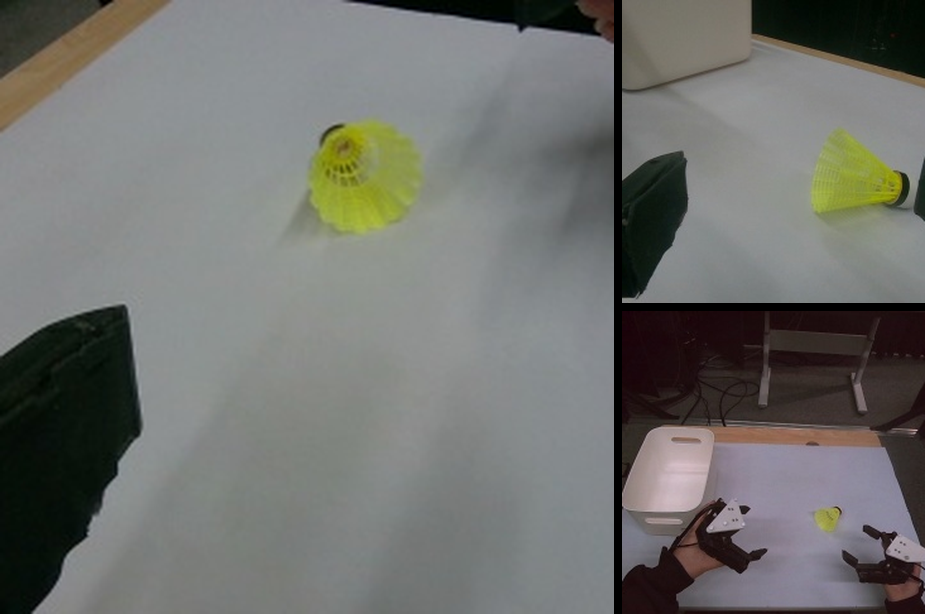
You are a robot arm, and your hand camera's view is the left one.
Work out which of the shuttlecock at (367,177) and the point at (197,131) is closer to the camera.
The shuttlecock at (367,177).
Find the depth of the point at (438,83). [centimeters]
~41.7 centimeters.
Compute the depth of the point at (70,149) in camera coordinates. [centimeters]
~41.0 centimeters.
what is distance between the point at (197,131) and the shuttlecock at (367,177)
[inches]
~6.0 inches.
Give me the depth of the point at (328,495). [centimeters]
~23.5 centimeters.
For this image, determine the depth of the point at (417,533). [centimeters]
~22.0 centimeters.
